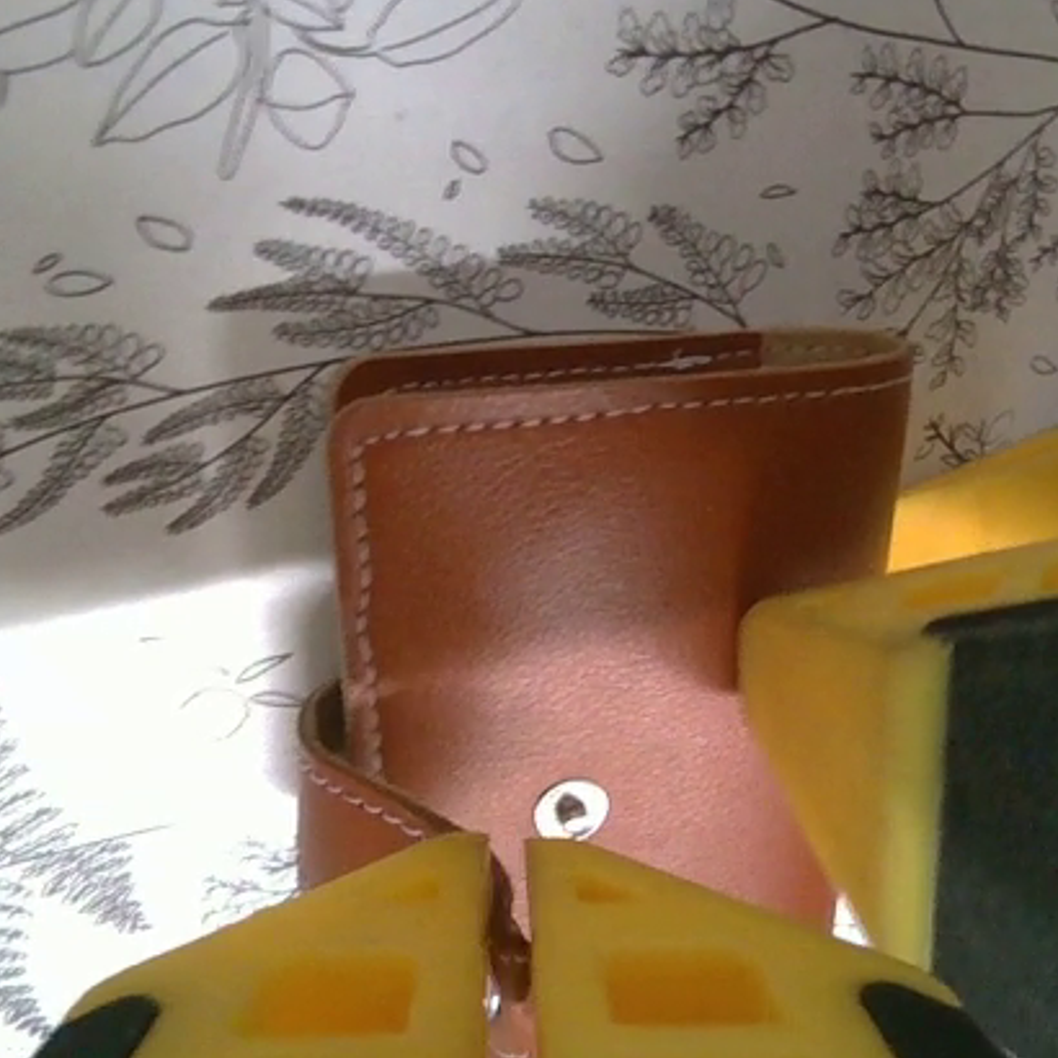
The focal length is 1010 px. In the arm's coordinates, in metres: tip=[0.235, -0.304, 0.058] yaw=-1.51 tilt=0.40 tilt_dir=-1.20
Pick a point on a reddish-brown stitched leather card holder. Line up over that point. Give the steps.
Reddish-brown stitched leather card holder: pixel (568, 512)
Going straight down, the gripper lands at: (424, 746)
Offset right in the picture ≈ 0.017 m
Offset up in the picture ≈ 0.026 m
Picture right, in the arm's axes = (cos(yaw), sin(yaw)) = (cos(-1.51), sin(-1.51)) = (0.061, -0.998)
Picture up, in the arm's axes = (-sin(yaw), cos(yaw)) = (0.998, 0.061)
Move = offset right × picture right + offset up × picture up = 0.017 × (0.061, -0.998) + 0.026 × (0.998, 0.061) = (0.027, -0.015) m
Target = tip + move = (0.235, -0.304) + (0.027, -0.015) = (0.262, -0.319) m
Length of the move = √(0.027² + (-0.015)²) = 0.031 m
Lined up before the move (within 0.02 m)? 0.031 ≥ 0.02, so no
